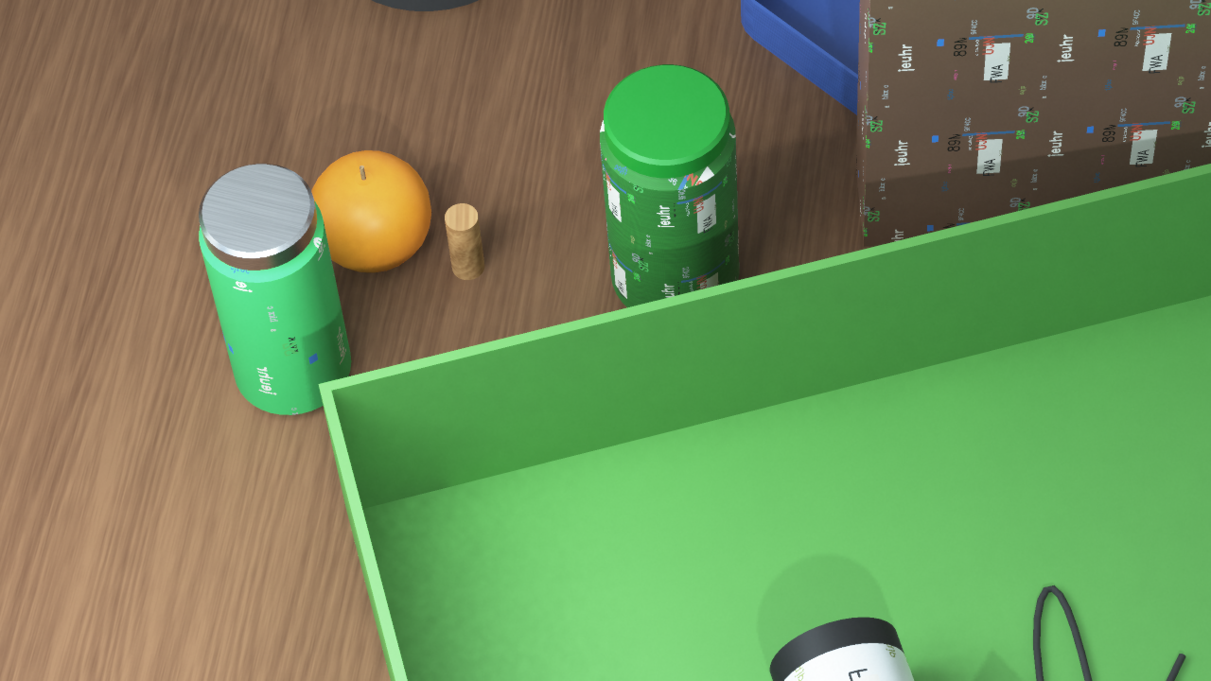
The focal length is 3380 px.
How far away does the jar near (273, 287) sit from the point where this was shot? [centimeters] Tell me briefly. About 170 centimeters.
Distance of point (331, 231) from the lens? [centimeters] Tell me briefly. Estimated at 181 centimeters.
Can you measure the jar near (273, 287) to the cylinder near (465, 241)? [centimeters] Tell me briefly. 15 centimeters
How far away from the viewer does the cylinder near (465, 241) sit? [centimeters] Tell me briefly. About 182 centimeters from the camera.
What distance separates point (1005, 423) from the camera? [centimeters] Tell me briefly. Close to 178 centimeters.
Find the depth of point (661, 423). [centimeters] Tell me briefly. 178 centimeters, roughly.
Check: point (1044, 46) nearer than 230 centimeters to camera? yes
